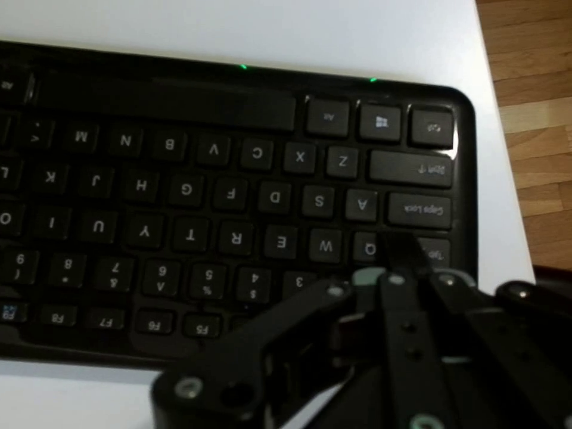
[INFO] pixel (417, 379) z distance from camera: 78 millimetres
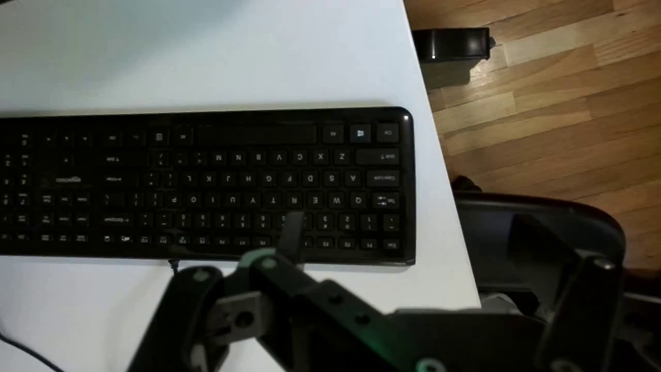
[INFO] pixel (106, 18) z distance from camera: 375 millimetres
